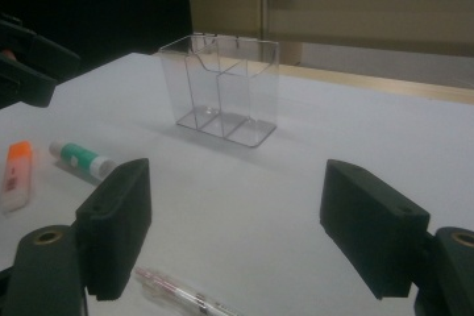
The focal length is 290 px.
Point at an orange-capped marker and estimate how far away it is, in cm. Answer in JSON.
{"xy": [16, 174], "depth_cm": 31.5}
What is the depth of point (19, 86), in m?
0.192
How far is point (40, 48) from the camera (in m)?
0.254
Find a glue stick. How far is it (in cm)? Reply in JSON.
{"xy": [79, 158], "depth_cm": 31.2}
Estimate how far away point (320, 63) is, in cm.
225.7
